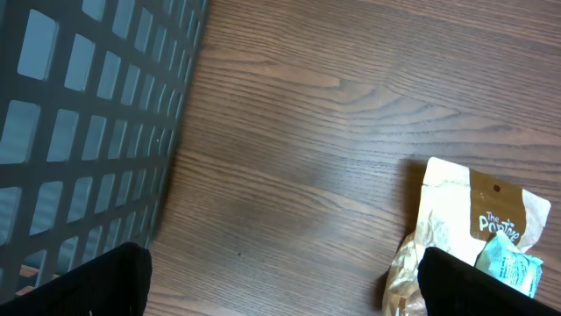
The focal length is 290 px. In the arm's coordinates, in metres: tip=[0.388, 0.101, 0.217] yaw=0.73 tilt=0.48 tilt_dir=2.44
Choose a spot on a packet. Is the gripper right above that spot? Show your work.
Packet: at (474, 205)
Where the gripper would land: (294, 192)
Error right in the picture ≈ 0.166 m
Error up in the picture ≈ -0.005 m
Picture right, in the arm's axes = (cos(yaw), sin(yaw)) = (cos(0.73), sin(0.73)) = (0.745, 0.667)
Picture up, in the arm's axes = (-sin(yaw), cos(yaw)) = (-0.667, 0.745)
Move = error right * picture right + error up * picture up = 0.166 * (0.745, 0.667) + (-0.005) * (-0.667, 0.745) = (0.127, 0.107) m
Goal = tip + move = (0.388, 0.101) + (0.127, 0.107) = (0.515, 0.208) m
Distance to move = sqrt(0.127^2 + 0.107^2) = 0.166 m
Lined up (within 0.02 m)? 0.166 >= 0.02, so no
